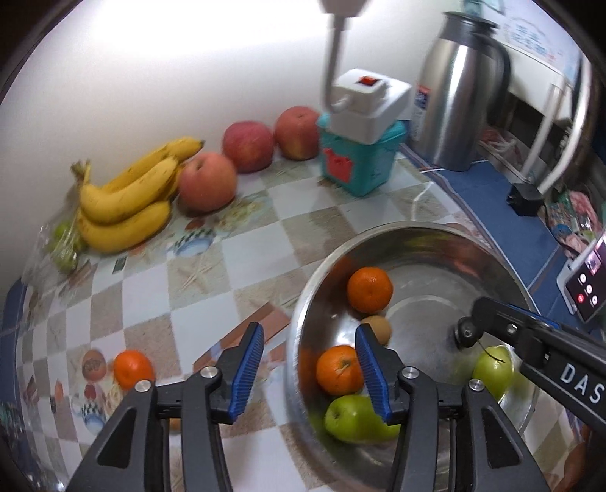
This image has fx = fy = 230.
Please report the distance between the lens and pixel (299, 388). 13.4 cm
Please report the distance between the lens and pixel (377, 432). 11.5 cm
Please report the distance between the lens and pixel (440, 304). 19.0 cm
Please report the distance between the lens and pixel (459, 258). 19.7 cm
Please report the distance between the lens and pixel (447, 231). 19.2 cm
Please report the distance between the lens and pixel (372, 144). 19.8 cm
